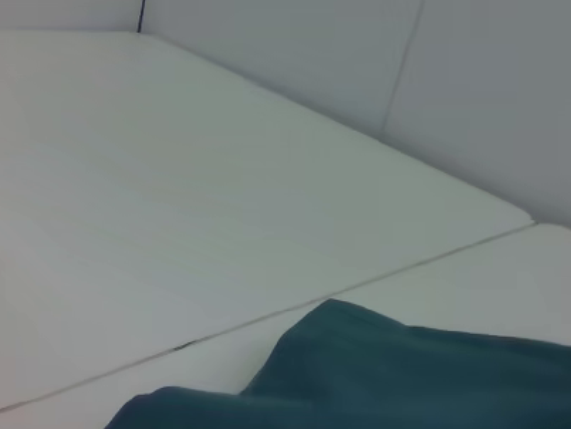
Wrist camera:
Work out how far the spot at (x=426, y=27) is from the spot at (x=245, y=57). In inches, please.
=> 9.6
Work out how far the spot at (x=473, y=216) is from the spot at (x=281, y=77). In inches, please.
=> 12.9
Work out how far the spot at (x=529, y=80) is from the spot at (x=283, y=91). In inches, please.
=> 11.6
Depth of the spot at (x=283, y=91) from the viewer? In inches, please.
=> 40.2
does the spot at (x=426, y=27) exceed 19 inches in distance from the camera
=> yep
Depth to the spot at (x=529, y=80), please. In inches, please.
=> 33.0
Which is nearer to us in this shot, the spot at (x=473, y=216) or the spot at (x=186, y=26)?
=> spot at (x=473, y=216)
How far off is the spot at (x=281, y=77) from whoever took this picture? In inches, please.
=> 40.1
